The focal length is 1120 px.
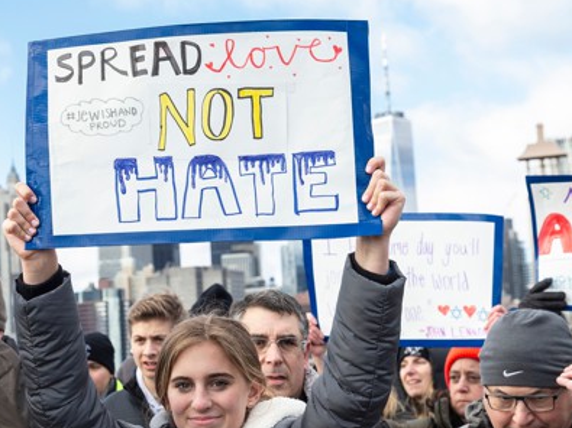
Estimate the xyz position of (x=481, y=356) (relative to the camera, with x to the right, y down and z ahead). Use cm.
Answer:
(67, 49, 397)

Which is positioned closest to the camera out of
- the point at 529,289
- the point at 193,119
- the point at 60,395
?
the point at 60,395

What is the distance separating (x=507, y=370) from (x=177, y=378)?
117cm

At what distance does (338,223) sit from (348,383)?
607 mm

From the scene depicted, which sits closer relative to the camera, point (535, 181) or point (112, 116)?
point (112, 116)

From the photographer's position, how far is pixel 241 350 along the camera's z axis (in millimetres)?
3363

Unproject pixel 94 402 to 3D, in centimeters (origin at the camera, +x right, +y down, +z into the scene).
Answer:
(-56, 56, 326)

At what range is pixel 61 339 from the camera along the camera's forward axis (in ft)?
10.5

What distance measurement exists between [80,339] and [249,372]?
0.52 metres

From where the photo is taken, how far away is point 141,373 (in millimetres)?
5497

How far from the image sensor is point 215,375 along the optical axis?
10.9ft

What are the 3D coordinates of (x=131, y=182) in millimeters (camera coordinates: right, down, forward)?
(-518, -105, 3713)

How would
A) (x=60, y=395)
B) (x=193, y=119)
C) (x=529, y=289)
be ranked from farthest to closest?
(x=529, y=289)
(x=193, y=119)
(x=60, y=395)

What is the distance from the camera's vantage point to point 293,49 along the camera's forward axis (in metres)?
3.81

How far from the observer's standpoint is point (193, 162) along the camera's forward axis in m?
3.76

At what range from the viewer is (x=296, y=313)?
474 centimetres

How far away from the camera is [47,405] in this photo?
319 centimetres

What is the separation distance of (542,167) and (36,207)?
54.3 metres

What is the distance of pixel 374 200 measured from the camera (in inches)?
138

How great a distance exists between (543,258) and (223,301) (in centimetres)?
176

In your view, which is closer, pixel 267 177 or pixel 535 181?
pixel 267 177

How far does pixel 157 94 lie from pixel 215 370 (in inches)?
40.2
